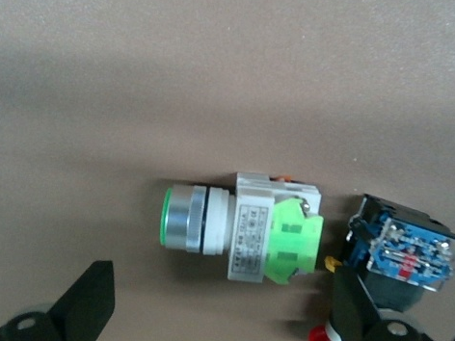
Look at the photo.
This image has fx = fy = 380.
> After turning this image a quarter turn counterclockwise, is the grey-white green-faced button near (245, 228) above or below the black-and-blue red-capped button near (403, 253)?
below
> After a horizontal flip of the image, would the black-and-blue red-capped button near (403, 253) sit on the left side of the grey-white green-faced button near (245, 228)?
yes
